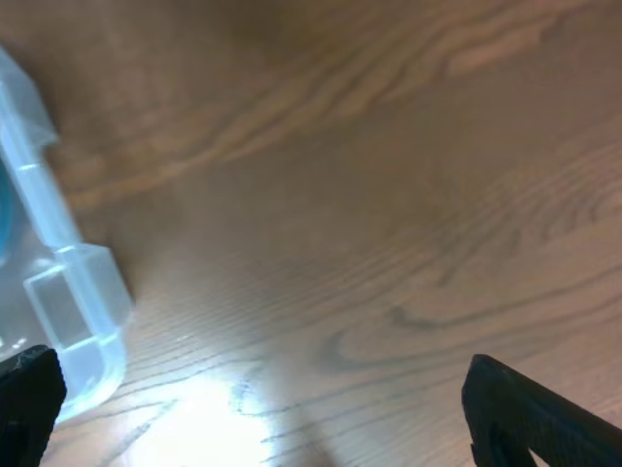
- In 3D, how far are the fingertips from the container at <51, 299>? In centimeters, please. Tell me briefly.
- 31.5 cm in a straight line.
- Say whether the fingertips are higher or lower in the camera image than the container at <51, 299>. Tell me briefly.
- The fingertips are lower in the camera image.
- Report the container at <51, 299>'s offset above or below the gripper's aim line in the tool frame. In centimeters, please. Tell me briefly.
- It's 12.9 cm down.
